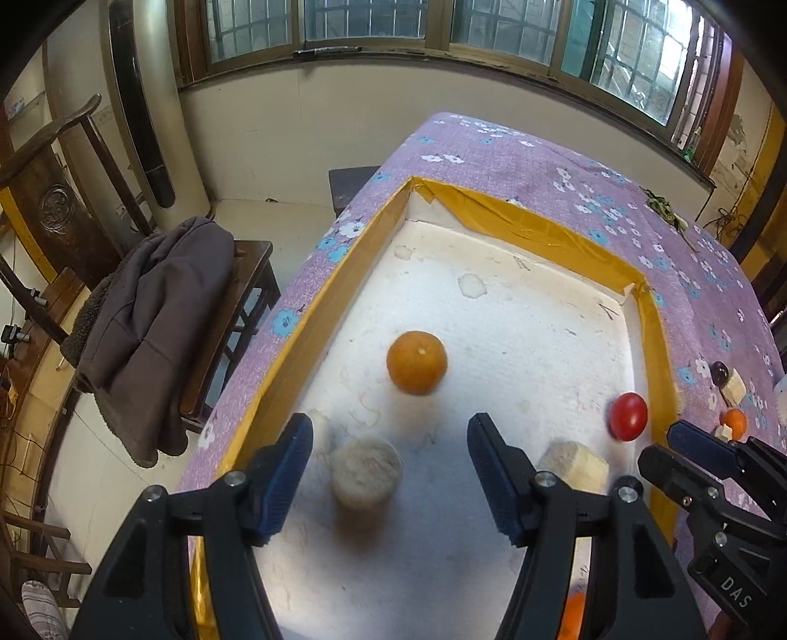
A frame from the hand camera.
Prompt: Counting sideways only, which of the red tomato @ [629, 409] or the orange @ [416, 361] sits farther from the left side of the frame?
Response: The red tomato

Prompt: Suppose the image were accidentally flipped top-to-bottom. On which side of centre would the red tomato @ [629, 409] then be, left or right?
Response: Right

